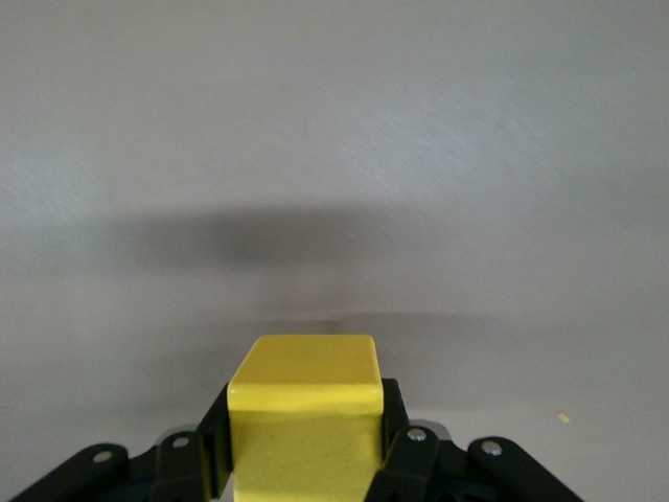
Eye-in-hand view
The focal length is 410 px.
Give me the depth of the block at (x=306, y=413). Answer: It's about 5.0 inches away.
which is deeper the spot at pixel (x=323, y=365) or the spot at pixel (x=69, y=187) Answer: The spot at pixel (x=69, y=187) lies farther out.
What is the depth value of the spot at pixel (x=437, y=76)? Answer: It's 7.1 inches away.
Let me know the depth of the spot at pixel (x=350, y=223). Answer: Depth: 7.5 inches.
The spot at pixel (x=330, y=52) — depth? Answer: That's 7.1 inches.
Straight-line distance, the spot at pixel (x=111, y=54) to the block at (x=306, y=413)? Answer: That's roughly 7.1 inches.
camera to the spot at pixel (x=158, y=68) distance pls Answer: 7.3 inches or so.
